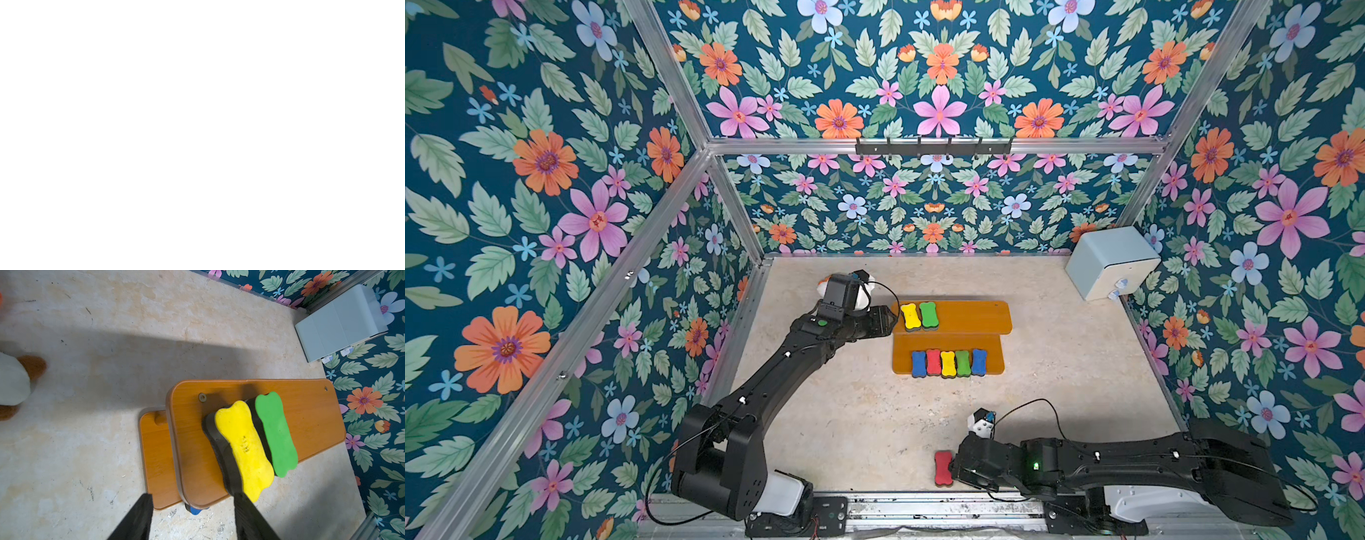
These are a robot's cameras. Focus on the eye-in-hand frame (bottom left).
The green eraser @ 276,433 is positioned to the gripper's right.
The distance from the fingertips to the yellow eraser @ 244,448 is 5.4 centimetres.
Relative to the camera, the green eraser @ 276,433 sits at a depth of 15.1 centimetres.
